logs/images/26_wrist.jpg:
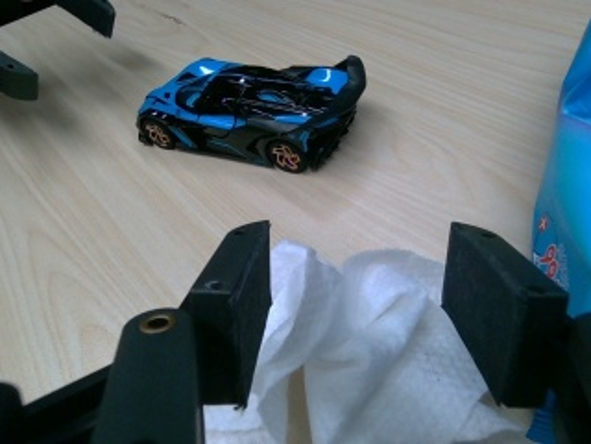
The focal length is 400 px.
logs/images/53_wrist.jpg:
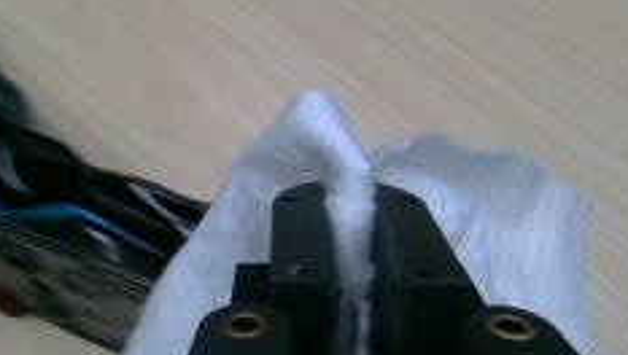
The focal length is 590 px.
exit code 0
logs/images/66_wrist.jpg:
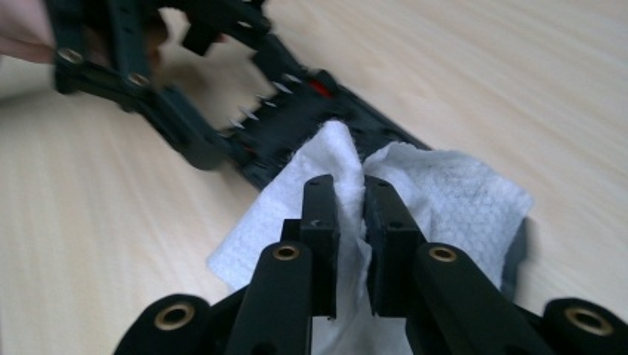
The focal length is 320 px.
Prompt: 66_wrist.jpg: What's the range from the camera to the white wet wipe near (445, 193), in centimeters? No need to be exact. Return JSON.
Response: {"result_cm": 11}

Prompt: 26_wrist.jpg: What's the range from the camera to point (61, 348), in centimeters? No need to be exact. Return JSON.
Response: {"result_cm": 18}

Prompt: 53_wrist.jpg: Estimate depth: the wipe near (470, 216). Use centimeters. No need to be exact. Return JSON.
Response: {"result_cm": 13}

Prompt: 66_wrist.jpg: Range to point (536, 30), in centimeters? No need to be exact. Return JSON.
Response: {"result_cm": 22}

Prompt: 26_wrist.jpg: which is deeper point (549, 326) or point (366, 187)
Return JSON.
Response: {"result": "point (366, 187)"}

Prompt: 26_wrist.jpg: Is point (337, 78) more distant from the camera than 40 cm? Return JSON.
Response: {"result": false}

